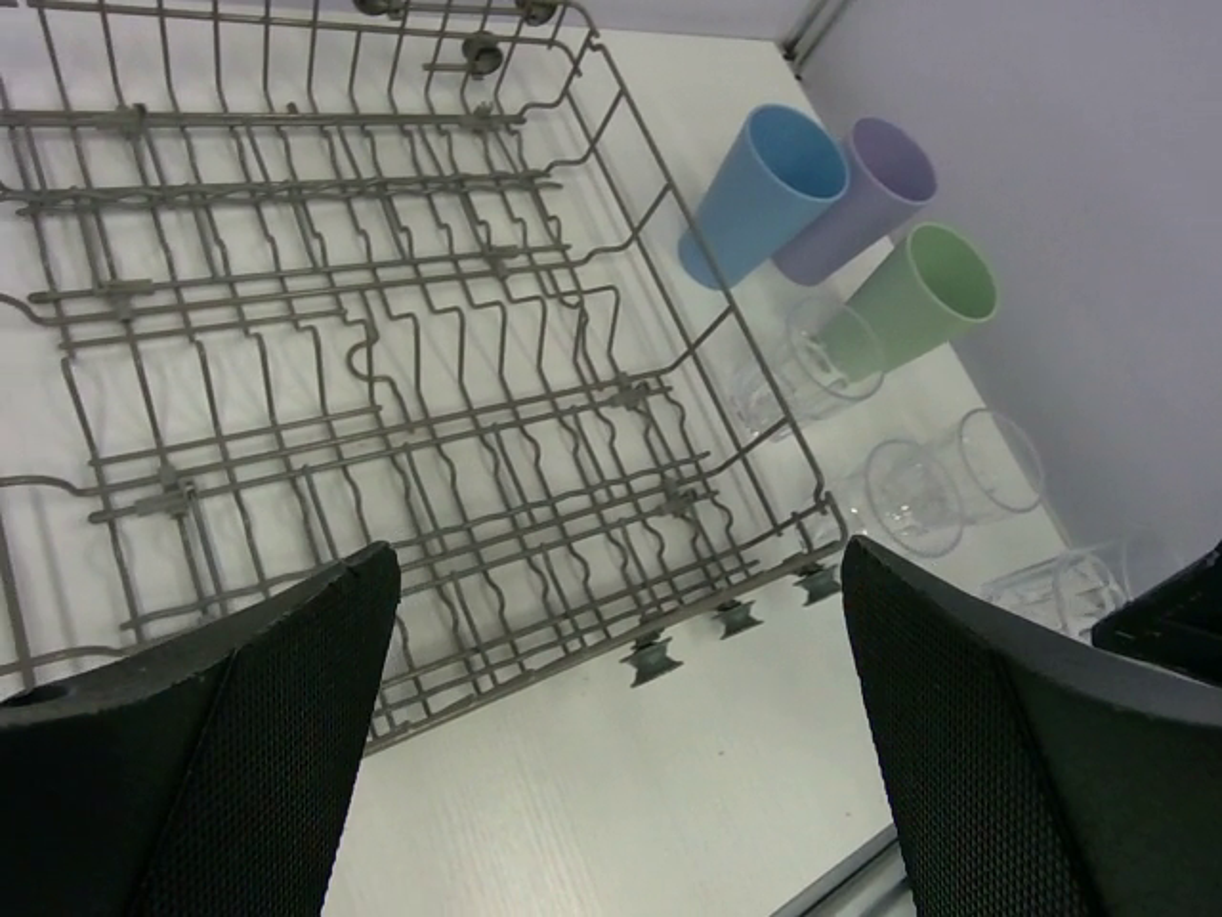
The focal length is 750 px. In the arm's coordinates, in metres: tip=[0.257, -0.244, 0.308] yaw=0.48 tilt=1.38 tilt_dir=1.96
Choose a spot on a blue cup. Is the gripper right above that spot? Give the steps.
Blue cup: pixel (766, 195)
Going straight down, the gripper lands at: (406, 724)
Offset right in the image ≈ 0.187 m
Offset up in the image ≈ 0.348 m
Image right, in the arm's axes = (cos(yaw), sin(yaw)) = (cos(0.48), sin(0.48)) = (0.887, 0.462)
Image up, in the arm's axes = (-sin(yaw), cos(yaw)) = (-0.462, 0.887)
Move = offset right × image right + offset up × image up = 0.187 × (0.887, 0.462) + 0.348 × (-0.462, 0.887) = (0.005, 0.395) m
Target = tip + move = (0.257, -0.244) + (0.005, 0.395) = (0.262, 0.151) m
Length of the move = √(0.005² + 0.395²) = 0.395 m
Lined up (within 0.02 m)? 0.395 ≥ 0.02, so no
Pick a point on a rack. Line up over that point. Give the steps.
Rack: pixel (346, 262)
Going straight down, the gripper lands at: (406, 724)
Offset right in the image ≈ -0.068 m
Offset up in the image ≈ 0.289 m
Image right, in the arm's axes = (cos(yaw), sin(yaw)) = (cos(0.48), sin(0.48)) = (0.887, 0.462)
Image up, in the arm's axes = (-sin(yaw), cos(yaw)) = (-0.462, 0.887)
Move = offset right × image right + offset up × image up = -0.068 × (0.887, 0.462) + 0.289 × (-0.462, 0.887) = (-0.194, 0.225) m
Target = tip + move = (0.257, -0.244) + (-0.194, 0.225) = (0.063, -0.019) m
Length of the move = √((-0.194)² + 0.225²) = 0.297 m
Lined up before moving (within 0.02 m)? 0.297 ≥ 0.02, so no
